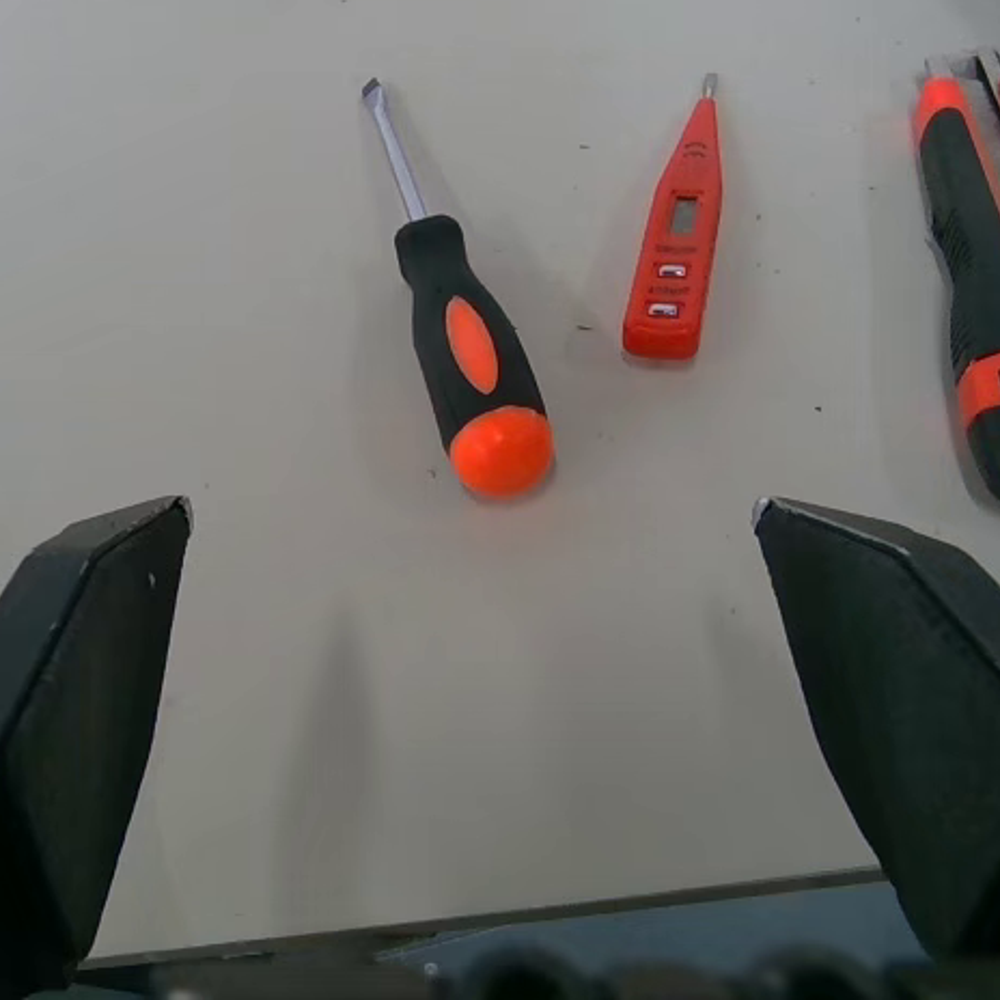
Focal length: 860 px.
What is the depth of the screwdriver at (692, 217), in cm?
19.9
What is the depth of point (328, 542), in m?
0.182
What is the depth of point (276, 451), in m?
0.199
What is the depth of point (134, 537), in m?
0.086
